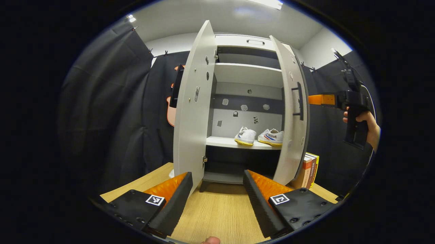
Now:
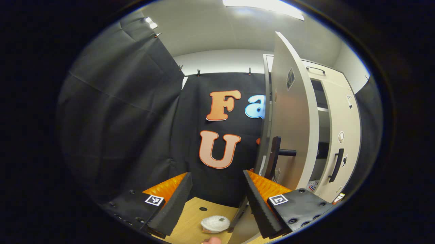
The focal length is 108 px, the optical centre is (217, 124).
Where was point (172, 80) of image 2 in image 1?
[143, 61]
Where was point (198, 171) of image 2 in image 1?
[168, 135]
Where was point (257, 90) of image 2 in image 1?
hidden
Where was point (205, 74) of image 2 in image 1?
[171, 54]
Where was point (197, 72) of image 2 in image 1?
[165, 52]
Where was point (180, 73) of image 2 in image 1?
[150, 55]
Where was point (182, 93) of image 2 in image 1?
[151, 70]
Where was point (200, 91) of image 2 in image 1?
[167, 68]
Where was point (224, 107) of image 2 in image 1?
hidden
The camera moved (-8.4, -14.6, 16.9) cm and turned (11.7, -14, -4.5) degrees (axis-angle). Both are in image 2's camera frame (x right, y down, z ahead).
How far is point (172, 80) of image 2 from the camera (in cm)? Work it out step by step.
Match in image 1: (143, 61)
Lens distortion: too large to triangulate
Estimated depth ≈ 83.1 cm
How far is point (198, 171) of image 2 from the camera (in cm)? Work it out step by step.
Match in image 1: (168, 135)
Lens distortion: too large to triangulate
Estimated depth ≈ 82.9 cm
